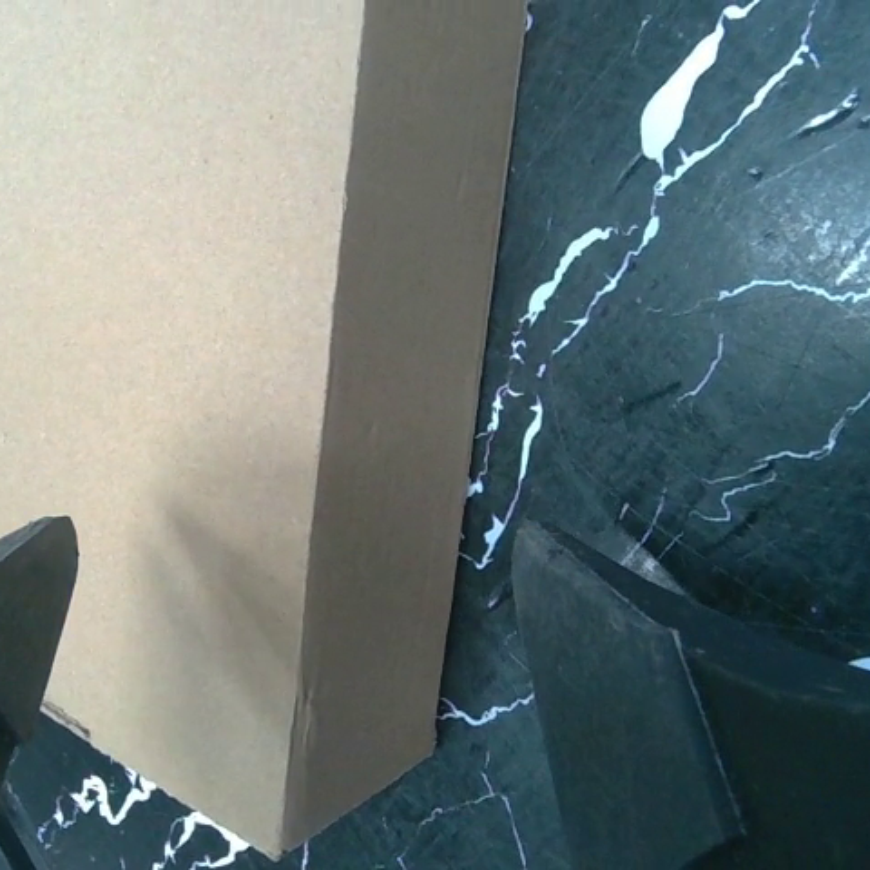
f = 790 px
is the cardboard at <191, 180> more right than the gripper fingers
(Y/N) N
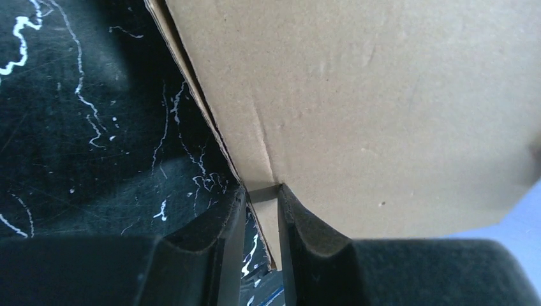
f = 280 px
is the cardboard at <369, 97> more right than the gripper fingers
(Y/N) Y
